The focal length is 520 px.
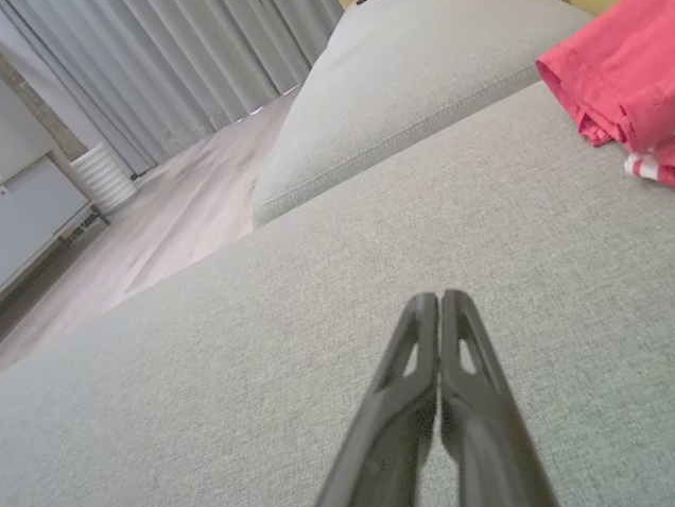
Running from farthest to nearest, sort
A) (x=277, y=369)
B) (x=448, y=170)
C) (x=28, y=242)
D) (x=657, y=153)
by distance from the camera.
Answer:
(x=28, y=242)
(x=448, y=170)
(x=277, y=369)
(x=657, y=153)

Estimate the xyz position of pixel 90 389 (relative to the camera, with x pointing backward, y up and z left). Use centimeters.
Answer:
(-39.6, -9.5, 17.0)

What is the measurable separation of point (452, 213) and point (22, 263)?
9.134 feet

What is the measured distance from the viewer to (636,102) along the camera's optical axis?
0.209 m

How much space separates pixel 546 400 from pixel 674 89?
142 millimetres

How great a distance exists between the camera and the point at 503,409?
70mm

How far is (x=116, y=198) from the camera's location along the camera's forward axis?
3564 mm

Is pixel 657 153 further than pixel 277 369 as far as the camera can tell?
No

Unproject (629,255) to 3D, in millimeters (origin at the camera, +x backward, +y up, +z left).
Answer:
(-201, -1, -122)

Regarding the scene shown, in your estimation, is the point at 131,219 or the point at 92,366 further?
the point at 131,219

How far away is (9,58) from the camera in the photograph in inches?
145.45

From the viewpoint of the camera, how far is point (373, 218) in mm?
357

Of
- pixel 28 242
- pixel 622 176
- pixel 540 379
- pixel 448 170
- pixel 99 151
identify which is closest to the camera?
pixel 540 379

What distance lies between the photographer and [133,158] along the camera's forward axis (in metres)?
4.349

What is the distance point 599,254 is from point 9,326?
111.74 inches

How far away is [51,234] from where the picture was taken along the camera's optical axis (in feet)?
9.447

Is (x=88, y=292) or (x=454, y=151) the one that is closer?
(x=454, y=151)

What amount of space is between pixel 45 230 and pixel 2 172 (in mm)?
694

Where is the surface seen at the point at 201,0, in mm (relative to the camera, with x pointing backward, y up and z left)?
(-3727, 1695, 896)

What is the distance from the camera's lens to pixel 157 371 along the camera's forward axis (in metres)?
0.356

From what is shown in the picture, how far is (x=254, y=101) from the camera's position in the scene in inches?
158.39

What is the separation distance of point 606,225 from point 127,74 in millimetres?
4313

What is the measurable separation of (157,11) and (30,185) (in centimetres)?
161.5
